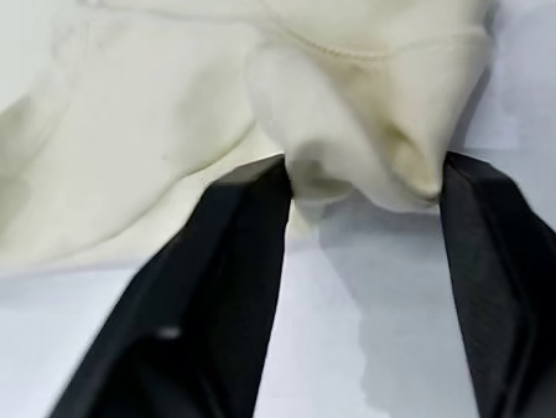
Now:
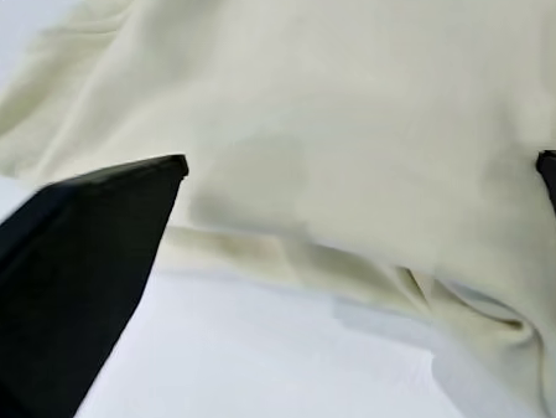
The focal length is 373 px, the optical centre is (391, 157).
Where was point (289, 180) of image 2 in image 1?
out of view
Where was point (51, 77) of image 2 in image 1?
out of view
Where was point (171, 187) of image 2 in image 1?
on the gripper
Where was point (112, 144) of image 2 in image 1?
out of view
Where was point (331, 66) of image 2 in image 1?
out of view
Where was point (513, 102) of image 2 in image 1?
out of view
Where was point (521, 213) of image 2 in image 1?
out of view
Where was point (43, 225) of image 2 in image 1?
on the gripper
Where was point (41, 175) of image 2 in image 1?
out of view
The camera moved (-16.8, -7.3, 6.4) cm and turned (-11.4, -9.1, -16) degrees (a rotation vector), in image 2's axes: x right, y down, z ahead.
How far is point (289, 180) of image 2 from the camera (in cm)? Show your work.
Match in image 1: out of view, so can't triangulate
Depth ≈ 10.6 cm
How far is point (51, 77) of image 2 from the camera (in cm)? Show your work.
Match in image 1: out of view, so can't triangulate
Depth ≈ 16.0 cm
